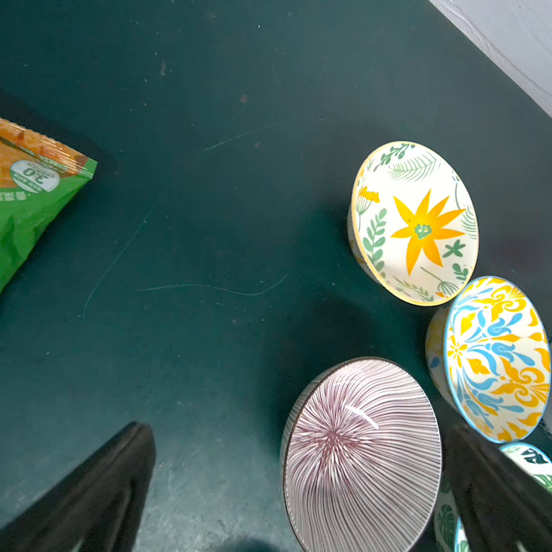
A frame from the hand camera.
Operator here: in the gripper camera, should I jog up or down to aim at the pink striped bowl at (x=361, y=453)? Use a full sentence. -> It has to go down to point at the pink striped bowl.
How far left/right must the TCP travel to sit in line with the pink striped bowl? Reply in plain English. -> 4.5 cm right to line up with the pink striped bowl.
